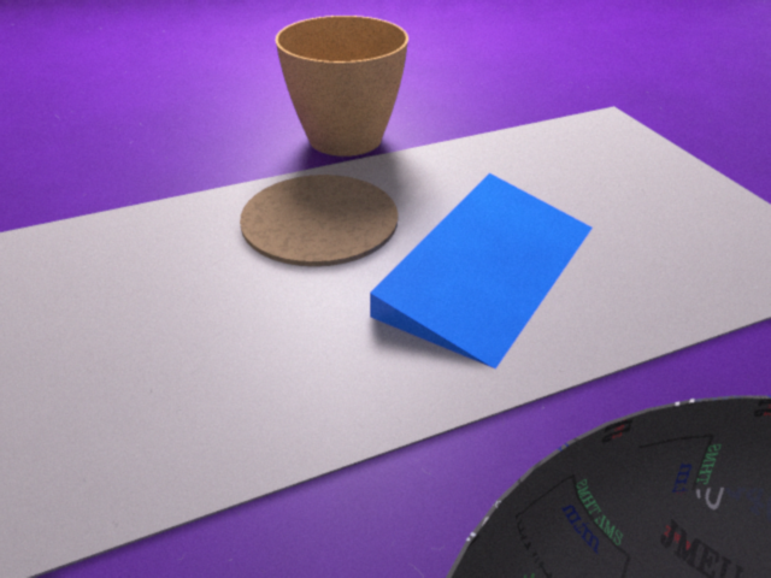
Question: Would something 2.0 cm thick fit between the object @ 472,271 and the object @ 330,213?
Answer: Yes

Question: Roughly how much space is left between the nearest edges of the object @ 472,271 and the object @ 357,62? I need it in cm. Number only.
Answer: 9.2

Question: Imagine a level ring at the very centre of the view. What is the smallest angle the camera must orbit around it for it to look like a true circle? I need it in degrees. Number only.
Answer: 51

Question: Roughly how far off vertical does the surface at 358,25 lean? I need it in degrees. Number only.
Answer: 5

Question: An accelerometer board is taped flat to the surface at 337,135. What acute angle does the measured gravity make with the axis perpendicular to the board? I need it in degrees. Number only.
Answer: 72

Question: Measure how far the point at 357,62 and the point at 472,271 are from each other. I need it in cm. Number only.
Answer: 16.7

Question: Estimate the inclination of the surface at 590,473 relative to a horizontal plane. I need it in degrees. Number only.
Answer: 73

